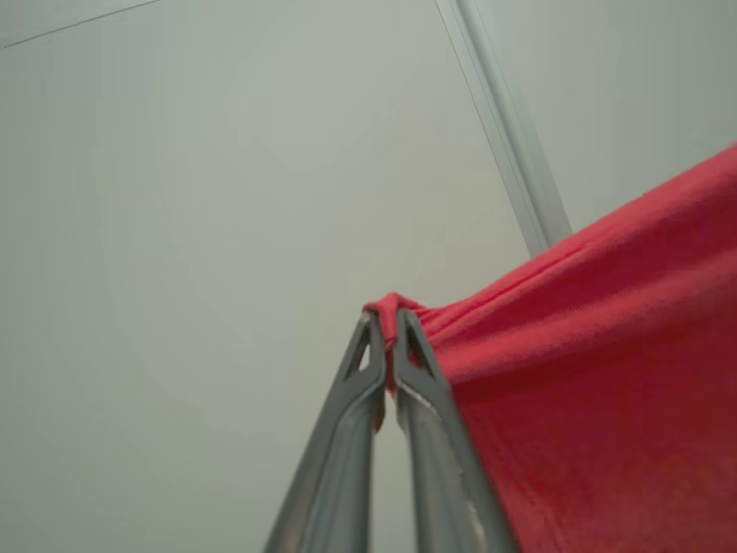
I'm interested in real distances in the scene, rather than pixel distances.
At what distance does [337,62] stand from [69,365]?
1.571ft

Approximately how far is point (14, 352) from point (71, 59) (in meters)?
0.35

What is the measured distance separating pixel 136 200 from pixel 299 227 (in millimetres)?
189

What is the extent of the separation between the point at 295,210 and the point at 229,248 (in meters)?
0.09

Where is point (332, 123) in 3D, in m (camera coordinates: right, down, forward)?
(-0.044, -0.190, 0.477)

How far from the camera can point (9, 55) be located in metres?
0.46

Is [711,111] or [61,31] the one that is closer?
[61,31]

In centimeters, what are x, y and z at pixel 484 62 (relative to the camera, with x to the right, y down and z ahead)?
(15.3, -28.4, 49.5)

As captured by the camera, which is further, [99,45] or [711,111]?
[711,111]

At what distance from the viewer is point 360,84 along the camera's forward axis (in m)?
0.48

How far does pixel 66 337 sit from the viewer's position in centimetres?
43.9

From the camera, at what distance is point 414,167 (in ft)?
1.58

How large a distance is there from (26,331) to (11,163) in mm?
199

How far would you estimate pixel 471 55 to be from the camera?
19.45 inches

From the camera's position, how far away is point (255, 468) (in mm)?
443

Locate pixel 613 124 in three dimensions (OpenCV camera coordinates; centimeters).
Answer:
(34.5, -21.6, 50.6)

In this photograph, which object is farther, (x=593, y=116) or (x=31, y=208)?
(x=593, y=116)

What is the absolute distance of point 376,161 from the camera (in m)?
0.48

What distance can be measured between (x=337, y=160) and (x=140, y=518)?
48.1 cm

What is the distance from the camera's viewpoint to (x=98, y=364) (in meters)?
0.44

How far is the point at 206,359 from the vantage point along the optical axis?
44.9 cm
